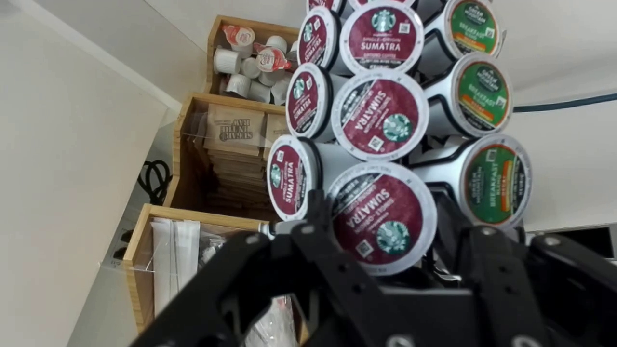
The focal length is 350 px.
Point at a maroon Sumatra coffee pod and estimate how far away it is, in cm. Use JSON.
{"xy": [386, 219], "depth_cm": 14.4}
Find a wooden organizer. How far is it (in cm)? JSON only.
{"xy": [192, 212], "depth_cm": 32.5}
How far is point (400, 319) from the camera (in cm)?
7.5
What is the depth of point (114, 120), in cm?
40.8
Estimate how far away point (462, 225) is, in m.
0.133
